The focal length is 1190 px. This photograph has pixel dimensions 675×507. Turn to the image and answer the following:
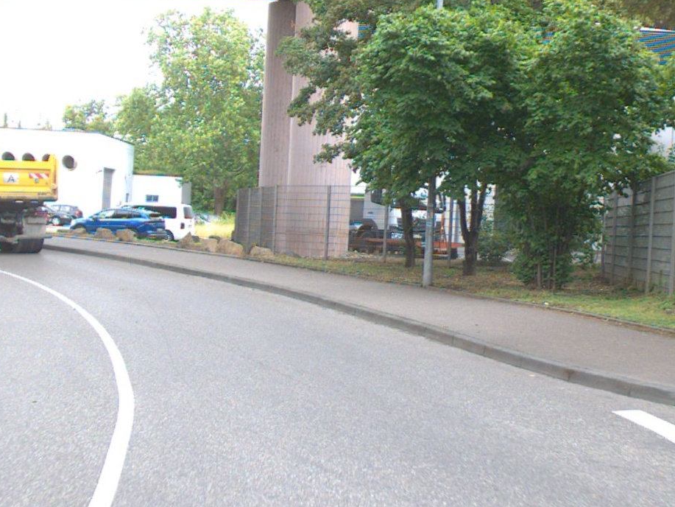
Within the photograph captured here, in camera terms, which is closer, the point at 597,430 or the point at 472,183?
the point at 597,430

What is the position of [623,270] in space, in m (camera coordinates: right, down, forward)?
(6.04, 0.34, 24.71)

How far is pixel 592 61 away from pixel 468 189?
359 centimetres

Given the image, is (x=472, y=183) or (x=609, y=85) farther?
(x=472, y=183)

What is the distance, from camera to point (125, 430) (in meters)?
8.66

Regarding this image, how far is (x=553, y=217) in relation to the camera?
23680 mm

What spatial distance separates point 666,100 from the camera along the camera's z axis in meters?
22.0

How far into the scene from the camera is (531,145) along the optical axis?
22.6 m

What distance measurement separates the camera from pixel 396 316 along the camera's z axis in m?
16.5

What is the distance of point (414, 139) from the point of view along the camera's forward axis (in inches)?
853

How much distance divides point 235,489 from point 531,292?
15.4 metres

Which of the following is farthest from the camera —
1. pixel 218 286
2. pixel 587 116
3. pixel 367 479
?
pixel 218 286

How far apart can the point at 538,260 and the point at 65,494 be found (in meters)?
17.3

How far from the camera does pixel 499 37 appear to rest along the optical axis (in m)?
20.6

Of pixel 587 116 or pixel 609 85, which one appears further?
pixel 587 116

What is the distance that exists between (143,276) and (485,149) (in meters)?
9.41

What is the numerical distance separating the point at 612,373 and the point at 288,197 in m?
32.0

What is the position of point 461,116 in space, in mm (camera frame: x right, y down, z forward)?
(2277, -2387, 21568)

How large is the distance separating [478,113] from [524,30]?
12.6ft

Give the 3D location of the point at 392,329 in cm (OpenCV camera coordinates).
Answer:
(74, 97, 1598)

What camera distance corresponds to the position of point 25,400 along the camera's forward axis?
10165 millimetres

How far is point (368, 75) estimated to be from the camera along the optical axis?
2296 cm

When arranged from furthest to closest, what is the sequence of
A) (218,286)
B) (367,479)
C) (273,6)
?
(273,6), (218,286), (367,479)
